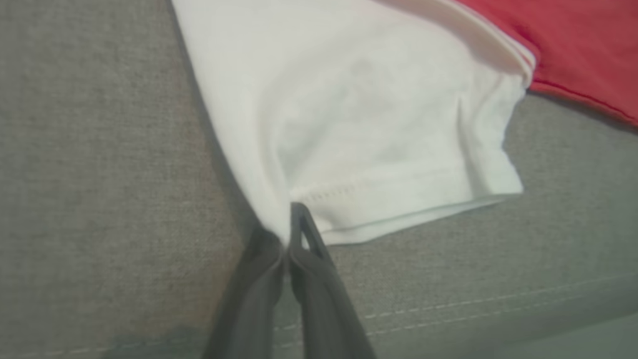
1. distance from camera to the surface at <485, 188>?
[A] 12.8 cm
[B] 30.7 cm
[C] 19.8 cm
A
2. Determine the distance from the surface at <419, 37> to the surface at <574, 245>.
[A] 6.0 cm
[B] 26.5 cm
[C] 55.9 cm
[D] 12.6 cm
D
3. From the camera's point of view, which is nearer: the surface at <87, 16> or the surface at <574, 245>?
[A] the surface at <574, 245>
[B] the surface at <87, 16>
B
